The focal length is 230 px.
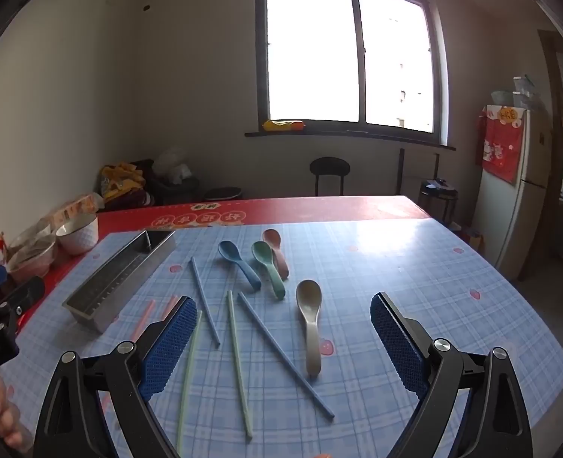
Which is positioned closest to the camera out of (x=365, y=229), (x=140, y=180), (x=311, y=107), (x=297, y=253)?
(x=297, y=253)

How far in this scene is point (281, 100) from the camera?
1365mm

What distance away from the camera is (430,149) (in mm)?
1375

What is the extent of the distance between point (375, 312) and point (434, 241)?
484mm

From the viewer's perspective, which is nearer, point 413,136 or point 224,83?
point 224,83

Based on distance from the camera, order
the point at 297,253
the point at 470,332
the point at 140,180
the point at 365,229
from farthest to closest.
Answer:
the point at 140,180, the point at 365,229, the point at 297,253, the point at 470,332

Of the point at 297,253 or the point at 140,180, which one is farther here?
the point at 140,180

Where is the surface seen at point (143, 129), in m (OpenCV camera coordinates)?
(-0.912, -0.666, 1.238)

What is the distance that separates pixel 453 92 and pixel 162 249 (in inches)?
80.93

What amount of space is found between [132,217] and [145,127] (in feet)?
3.078

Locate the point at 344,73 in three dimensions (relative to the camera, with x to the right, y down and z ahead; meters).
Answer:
(0.431, -1.074, 1.290)

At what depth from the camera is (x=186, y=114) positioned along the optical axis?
1240 mm

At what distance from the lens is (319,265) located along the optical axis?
0.408m

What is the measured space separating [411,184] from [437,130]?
554 millimetres

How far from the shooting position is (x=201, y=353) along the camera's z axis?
0.241 metres

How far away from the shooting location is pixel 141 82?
1.102 metres

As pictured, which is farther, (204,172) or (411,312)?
(204,172)

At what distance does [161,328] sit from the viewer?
0.250 feet

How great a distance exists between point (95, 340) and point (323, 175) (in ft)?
4.556

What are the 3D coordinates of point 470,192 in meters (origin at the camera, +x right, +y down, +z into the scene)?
(1.605, -0.333, 1.472)

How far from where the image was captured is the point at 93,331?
0.243 meters

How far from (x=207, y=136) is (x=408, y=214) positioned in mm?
1203

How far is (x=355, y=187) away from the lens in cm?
148.4
